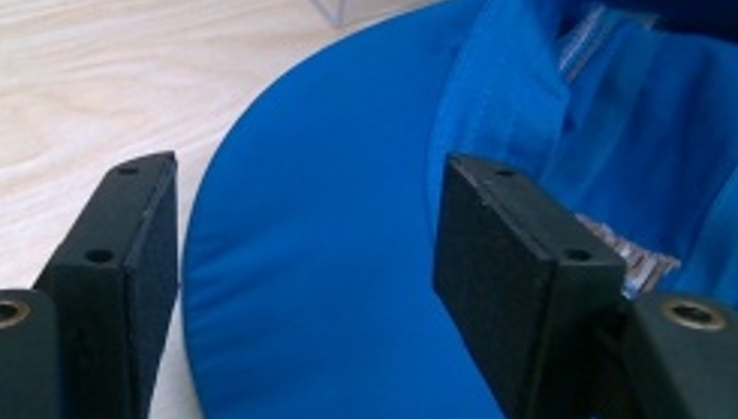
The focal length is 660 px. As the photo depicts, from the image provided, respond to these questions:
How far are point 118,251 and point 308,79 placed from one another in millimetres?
87

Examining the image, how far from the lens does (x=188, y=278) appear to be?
0.449 ft

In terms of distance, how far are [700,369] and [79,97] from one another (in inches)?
7.12

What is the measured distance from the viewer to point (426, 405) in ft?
0.50

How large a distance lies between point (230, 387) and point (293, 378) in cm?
1.4

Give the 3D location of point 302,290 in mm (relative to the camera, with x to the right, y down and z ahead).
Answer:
(-16, 19, 149)

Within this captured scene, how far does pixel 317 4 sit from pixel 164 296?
16.8cm

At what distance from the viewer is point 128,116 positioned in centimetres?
19.1

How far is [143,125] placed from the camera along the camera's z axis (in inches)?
7.50

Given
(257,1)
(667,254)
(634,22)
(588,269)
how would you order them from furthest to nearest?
(257,1), (634,22), (667,254), (588,269)

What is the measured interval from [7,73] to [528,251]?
178 millimetres

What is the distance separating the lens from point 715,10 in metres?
0.22

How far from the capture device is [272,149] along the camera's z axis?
0.15 meters

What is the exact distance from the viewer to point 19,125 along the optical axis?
18.1 centimetres

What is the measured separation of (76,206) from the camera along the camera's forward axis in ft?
0.56

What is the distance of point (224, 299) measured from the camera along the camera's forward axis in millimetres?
140

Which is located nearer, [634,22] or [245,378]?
[245,378]

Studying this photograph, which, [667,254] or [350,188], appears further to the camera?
[667,254]

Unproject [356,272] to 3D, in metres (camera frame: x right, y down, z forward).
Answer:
(-0.003, 0.015, 0.156)

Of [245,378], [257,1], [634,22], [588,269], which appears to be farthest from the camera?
[257,1]

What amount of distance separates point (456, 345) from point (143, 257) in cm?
9.6

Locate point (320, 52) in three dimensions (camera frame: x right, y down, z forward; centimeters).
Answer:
(-1.2, -3.8, 15.7)

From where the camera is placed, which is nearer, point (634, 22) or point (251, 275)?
point (251, 275)
